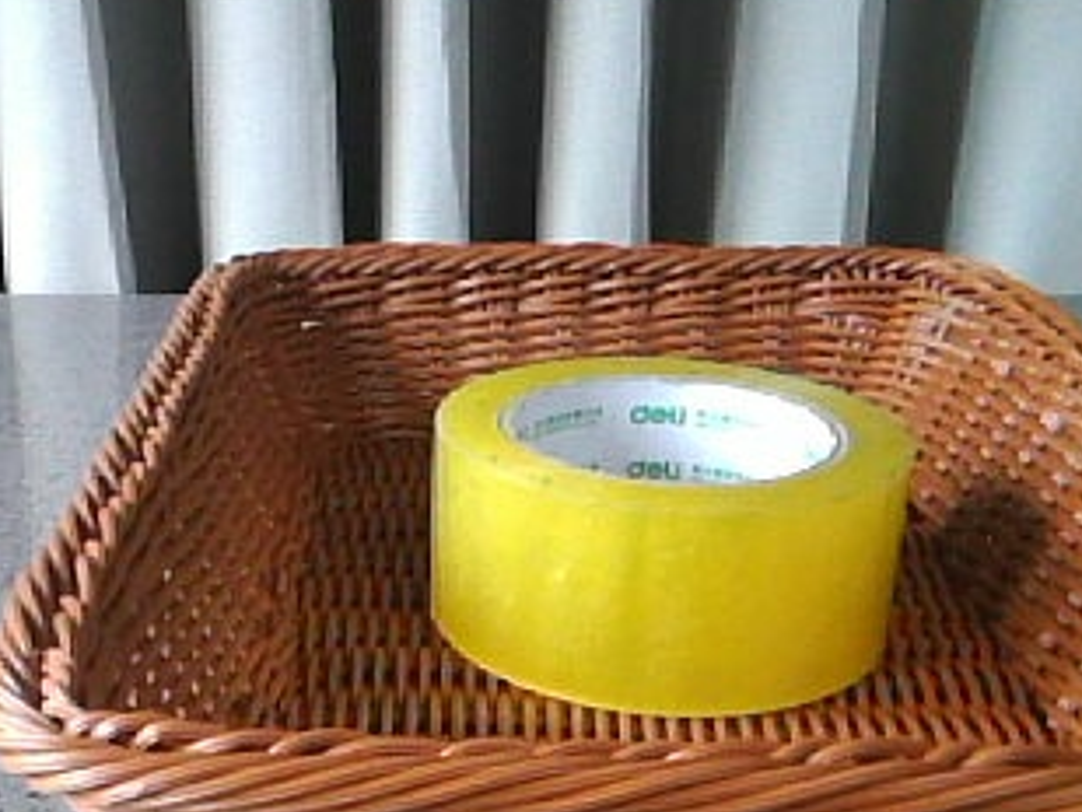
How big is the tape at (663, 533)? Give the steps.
True span: about 10.6 cm
Edge pixels: (434, 507), (893, 564)
Apparent span = sqrt((893 - 434)^2 + (564 - 507)^2) = 463 px
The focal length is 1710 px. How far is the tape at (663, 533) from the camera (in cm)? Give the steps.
Depth = focal length * true span / apparent span = 1710 * 10.6 / 463 = 39.1 cm
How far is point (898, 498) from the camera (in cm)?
38.9
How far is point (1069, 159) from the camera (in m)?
0.745
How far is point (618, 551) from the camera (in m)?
0.368
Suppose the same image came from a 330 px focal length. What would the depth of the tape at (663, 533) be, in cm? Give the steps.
Depth = focal length * true span / apparent span = 330 * 10.6 / 463 = 7.6 cm
